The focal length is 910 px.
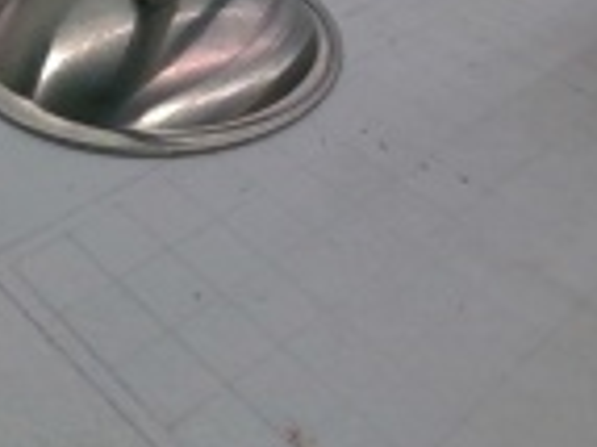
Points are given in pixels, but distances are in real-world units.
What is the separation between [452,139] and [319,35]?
0.240 feet

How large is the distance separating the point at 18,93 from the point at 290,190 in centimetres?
9.9

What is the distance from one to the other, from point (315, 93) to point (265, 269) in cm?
8.9

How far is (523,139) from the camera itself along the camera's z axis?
0.326 metres

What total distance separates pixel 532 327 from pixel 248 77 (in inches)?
5.30

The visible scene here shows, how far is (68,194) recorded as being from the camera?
0.907 ft

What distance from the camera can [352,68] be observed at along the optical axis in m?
0.345

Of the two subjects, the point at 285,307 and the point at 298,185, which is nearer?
the point at 285,307

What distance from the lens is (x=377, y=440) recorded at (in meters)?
0.228

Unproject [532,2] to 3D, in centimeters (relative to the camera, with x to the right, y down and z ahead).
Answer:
(10.3, -9.8, 40.0)

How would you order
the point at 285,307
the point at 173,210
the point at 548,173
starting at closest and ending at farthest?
the point at 285,307 < the point at 173,210 < the point at 548,173

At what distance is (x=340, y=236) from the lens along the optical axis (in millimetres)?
279

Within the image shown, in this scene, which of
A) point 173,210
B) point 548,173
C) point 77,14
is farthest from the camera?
point 77,14

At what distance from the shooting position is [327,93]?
33.1cm

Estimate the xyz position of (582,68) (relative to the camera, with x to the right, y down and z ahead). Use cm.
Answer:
(11.3, -6.2, 36.4)

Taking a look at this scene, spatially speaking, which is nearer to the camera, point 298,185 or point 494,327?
point 494,327

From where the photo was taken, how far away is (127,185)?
0.282 metres

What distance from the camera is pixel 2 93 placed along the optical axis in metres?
0.301

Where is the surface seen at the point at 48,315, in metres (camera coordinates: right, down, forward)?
(-0.067, 0.024, 0.242)

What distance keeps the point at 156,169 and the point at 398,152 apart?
83 millimetres

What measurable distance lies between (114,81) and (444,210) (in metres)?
0.121

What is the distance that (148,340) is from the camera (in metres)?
0.240
